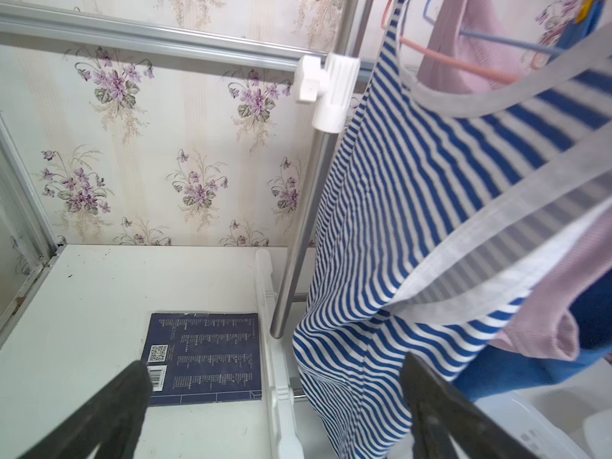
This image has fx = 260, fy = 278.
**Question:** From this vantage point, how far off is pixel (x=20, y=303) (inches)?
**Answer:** Maybe 16.5 in.

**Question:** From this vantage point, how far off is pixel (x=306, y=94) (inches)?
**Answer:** Maybe 7.5 in.

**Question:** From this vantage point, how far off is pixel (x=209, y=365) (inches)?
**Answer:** Maybe 15.3 in.

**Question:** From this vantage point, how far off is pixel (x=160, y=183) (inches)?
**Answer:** Maybe 19.6 in.

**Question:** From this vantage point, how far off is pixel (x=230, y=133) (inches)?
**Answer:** Maybe 19.0 in.

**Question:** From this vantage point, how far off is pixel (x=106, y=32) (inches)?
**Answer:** Maybe 12.9 in.

